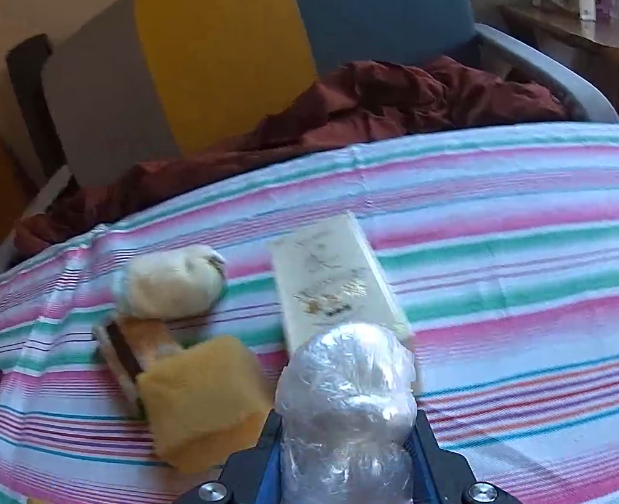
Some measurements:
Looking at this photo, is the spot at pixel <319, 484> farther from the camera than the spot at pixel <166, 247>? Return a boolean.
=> False
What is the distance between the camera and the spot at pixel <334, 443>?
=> 9 centimeters.
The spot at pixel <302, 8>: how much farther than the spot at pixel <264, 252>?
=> 42 centimeters.
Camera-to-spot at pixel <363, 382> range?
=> 9 centimeters.
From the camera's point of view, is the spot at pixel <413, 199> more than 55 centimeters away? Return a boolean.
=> False
